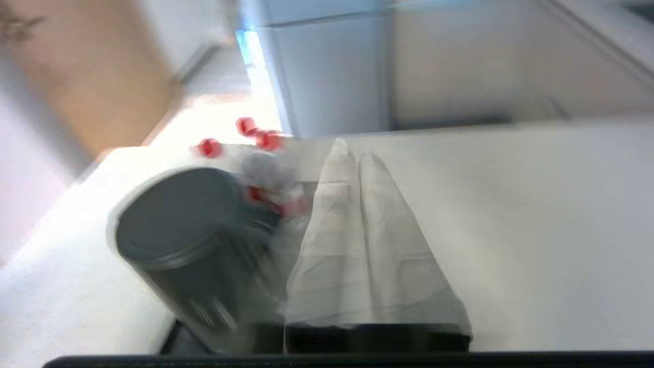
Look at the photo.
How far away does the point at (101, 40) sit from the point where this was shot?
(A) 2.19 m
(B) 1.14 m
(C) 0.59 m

(A)

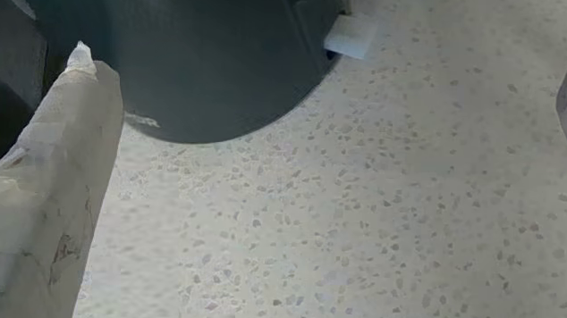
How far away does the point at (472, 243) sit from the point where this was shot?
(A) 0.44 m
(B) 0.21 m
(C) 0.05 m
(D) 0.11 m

(B)

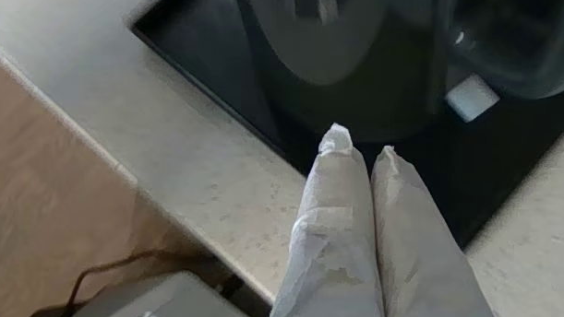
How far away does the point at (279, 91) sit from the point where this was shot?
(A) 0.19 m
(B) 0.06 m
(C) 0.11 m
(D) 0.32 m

(D)

